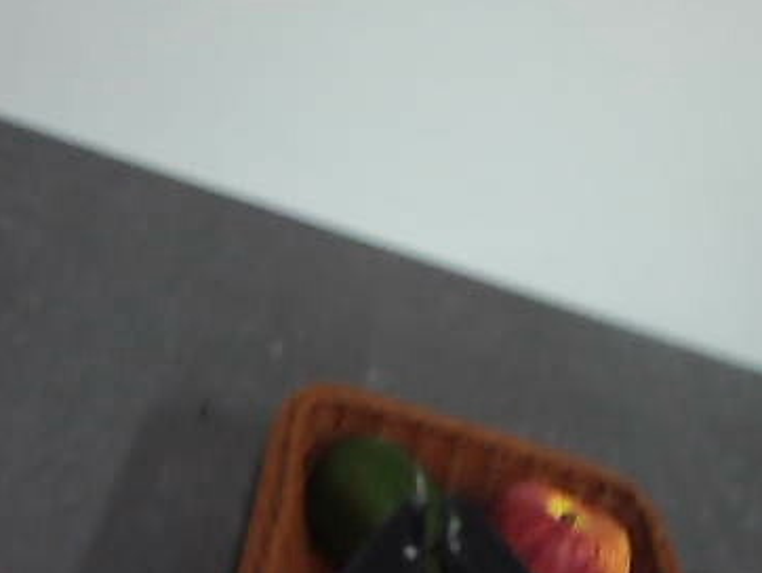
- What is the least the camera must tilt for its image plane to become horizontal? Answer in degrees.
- 63 deg
